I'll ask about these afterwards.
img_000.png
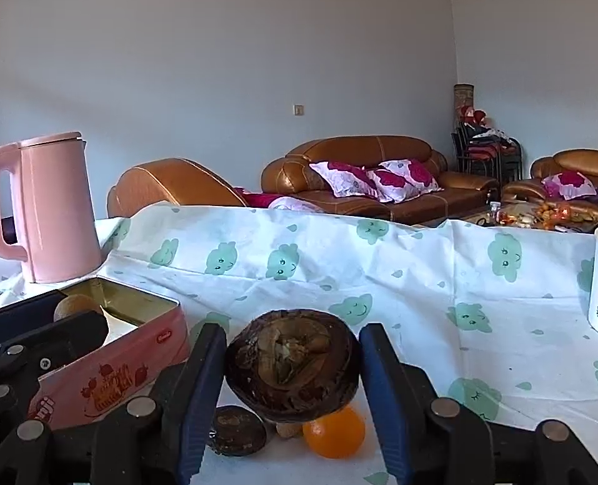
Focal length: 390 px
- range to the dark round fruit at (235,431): 0.7 feet
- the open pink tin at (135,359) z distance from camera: 0.9 feet
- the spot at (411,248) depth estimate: 1.5 feet
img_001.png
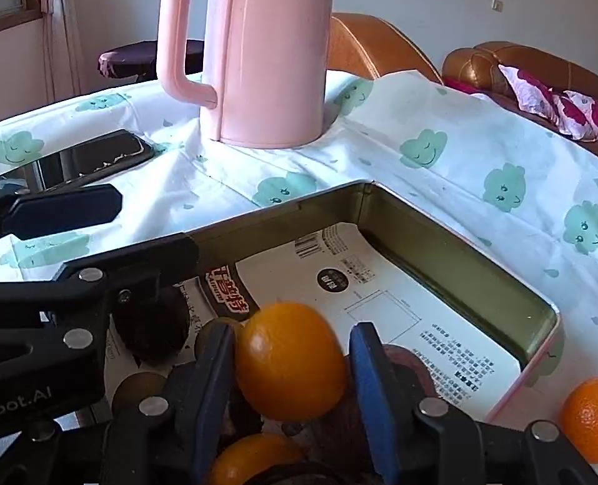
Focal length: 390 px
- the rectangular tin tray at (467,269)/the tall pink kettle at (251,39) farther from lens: the tall pink kettle
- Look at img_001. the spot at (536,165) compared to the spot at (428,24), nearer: the spot at (536,165)
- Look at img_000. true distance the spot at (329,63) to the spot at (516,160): 7.8 feet
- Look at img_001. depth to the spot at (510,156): 1.1 feet
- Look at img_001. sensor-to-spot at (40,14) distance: 4.4 feet
